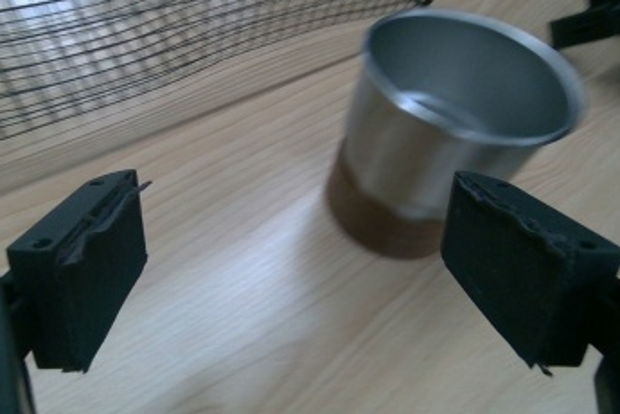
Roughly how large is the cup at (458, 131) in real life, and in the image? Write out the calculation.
Actual size ~ 10.4 cm
Edge pixels: (426, 254), (489, 18)
Apparent size = sqrt((489 - 426)**2 + (254 - 18)**2) = 244 px
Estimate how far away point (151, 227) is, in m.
0.184
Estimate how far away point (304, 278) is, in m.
0.175
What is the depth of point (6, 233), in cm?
17.5
